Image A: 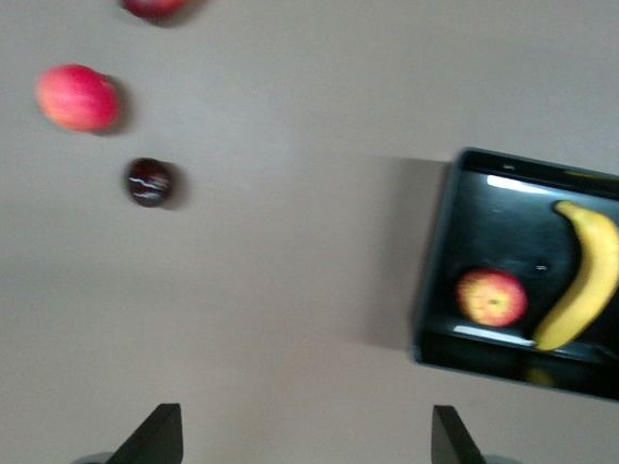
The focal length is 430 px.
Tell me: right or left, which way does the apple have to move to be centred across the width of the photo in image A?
Left.
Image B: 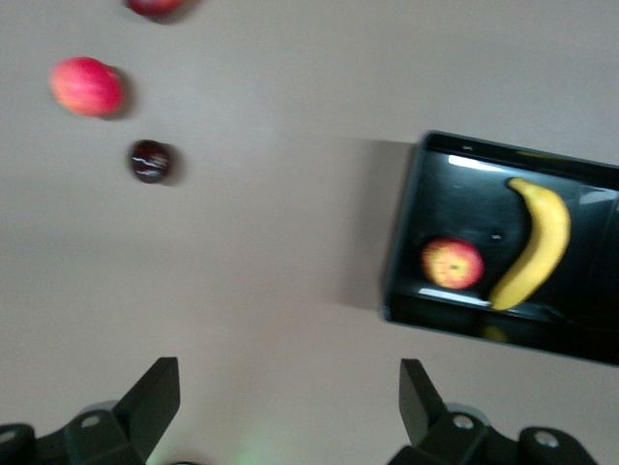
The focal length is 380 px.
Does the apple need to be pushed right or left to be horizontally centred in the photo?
Left.
